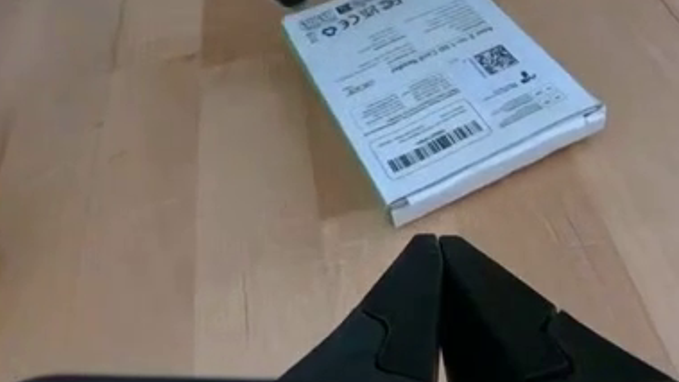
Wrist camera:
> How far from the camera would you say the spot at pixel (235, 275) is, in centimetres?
Approximately 20.8 centimetres
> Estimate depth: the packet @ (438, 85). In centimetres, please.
Approximately 21.7 centimetres
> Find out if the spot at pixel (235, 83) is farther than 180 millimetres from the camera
Yes
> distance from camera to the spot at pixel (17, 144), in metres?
Approximately 0.276 metres
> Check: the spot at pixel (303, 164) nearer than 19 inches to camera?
Yes
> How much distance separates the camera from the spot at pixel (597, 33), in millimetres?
Approximately 236 millimetres
